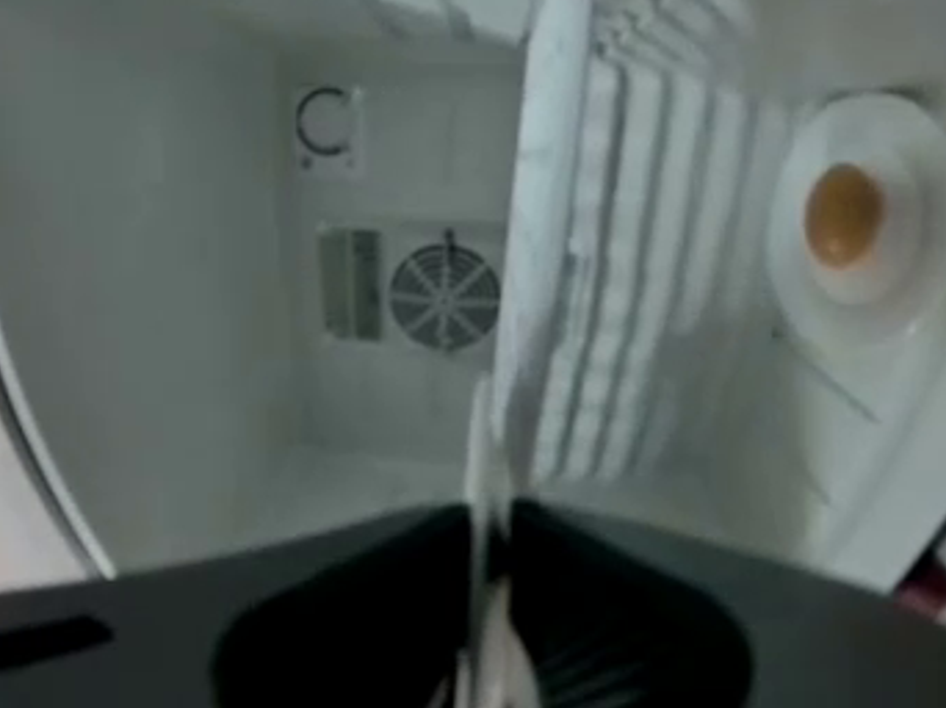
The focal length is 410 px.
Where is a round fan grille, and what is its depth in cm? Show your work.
Pixel: (446, 294)
Endpoints: (407, 336), (482, 261)
Span in pixels = sqrt((482 - 407)^2 + (336 - 261)^2) = 106 px
Actual span: about 7.9 cm
Distance = focal length * actual span / span in pixels = 410 * 7.9 / 106 = 30.6 cm
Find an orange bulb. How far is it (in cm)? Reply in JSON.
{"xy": [847, 217], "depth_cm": 18.1}
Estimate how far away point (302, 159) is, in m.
0.268
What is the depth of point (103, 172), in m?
0.135
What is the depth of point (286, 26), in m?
0.188
